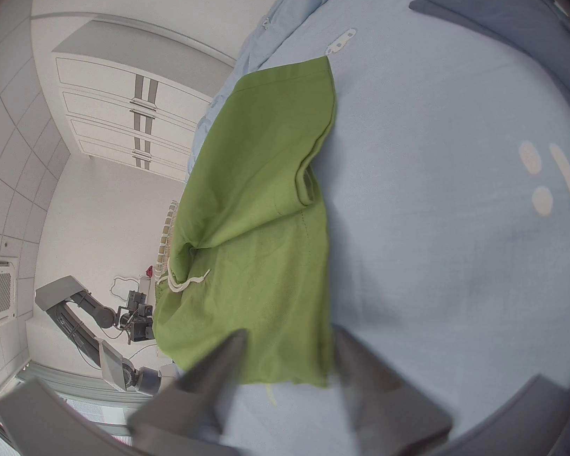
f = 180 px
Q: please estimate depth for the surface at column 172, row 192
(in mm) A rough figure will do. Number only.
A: 2399
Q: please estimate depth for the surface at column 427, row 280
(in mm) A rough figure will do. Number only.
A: 63
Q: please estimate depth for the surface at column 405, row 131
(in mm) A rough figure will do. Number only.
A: 86
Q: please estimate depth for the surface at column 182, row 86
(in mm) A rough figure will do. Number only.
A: 976
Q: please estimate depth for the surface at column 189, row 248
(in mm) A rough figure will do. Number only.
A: 277
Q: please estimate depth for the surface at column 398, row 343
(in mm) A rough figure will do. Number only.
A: 63
